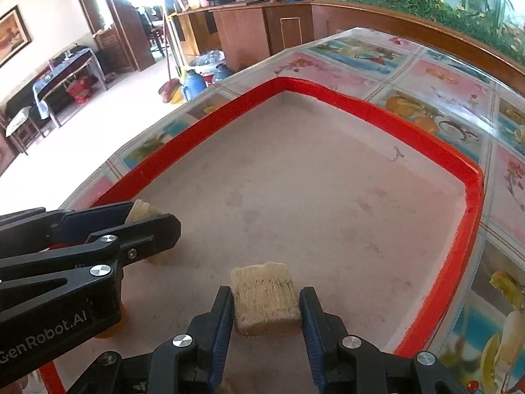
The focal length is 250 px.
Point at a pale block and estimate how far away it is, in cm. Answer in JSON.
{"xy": [266, 301], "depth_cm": 10.1}
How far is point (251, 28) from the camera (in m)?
1.043
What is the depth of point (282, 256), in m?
0.144
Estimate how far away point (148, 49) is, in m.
2.599
